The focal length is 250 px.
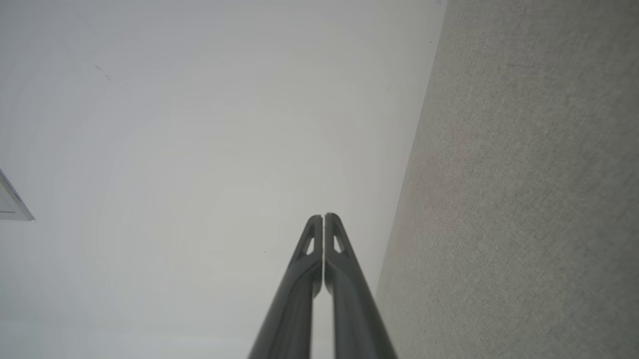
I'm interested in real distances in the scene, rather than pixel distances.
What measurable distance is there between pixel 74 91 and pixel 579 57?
731 millimetres

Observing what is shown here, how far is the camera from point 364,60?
0.497 meters

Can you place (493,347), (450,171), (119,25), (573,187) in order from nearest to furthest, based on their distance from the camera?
(573,187), (493,347), (450,171), (119,25)

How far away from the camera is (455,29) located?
273 mm

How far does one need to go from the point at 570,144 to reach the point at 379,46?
0.430 metres

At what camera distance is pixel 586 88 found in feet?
0.408

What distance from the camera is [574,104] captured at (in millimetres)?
131

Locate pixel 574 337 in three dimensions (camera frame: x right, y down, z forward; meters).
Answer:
(0.142, 0.089, 0.126)

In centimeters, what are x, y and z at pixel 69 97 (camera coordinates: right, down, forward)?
(-50.7, -16.4, 47.7)

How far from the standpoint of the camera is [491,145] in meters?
0.198

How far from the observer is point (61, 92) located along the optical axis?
472mm

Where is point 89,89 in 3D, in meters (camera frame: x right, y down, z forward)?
(-0.459, -0.178, 0.473)

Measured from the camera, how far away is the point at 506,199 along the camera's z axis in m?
0.179

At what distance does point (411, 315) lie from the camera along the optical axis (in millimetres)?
348

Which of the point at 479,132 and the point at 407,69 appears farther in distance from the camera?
the point at 407,69

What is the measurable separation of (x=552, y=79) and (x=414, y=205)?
0.238m

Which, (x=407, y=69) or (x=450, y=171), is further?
(x=407, y=69)

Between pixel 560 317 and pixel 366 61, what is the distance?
1.593ft

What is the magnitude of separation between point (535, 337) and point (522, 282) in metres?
0.033

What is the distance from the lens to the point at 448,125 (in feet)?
0.894

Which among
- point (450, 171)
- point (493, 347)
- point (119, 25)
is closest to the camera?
point (493, 347)
